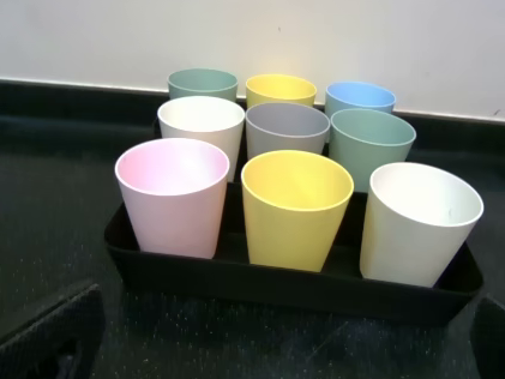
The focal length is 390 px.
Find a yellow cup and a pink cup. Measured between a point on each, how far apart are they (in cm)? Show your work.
Yellow cup: at (298, 184), depth ≈ 29.9 cm
Pink cup: at (173, 168), depth ≈ 29.5 cm
Difference in the image plane ≈ 9.6 cm
Depth difference = 29.9 − 29.5 = 0.4 cm
Total distance = √(difference in the image plane² + depth difference²) = √(9.6² + 0.4²) = 9.6 cm
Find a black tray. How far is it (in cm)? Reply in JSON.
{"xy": [332, 289], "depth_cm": 25.4}
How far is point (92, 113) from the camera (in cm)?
49.0
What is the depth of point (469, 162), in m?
0.483
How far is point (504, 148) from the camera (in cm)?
49.4
